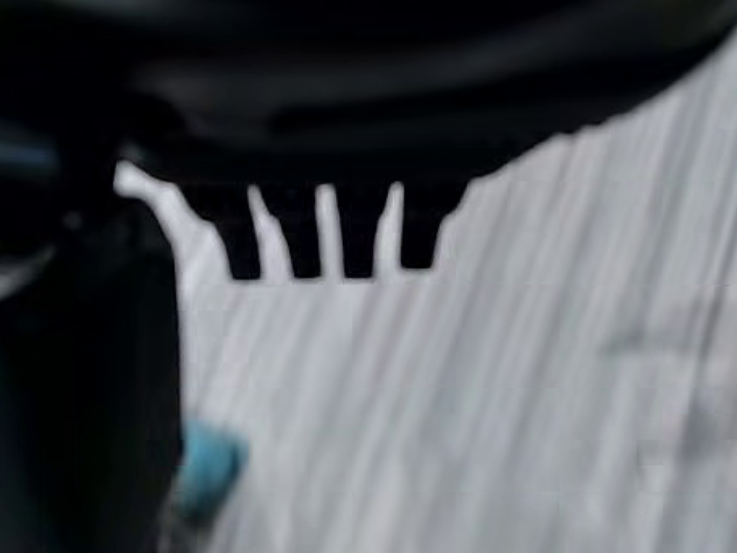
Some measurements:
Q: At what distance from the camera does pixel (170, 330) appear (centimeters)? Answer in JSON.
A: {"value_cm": 8.1}
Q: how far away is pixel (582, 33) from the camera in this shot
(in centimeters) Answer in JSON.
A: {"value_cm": 5.4}
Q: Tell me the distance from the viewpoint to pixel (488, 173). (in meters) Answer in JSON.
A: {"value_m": 0.084}
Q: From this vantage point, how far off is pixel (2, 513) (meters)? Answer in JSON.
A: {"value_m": 0.065}
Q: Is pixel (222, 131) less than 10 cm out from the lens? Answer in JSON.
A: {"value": true}
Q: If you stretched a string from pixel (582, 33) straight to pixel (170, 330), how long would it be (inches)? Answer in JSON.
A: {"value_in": 2.8}
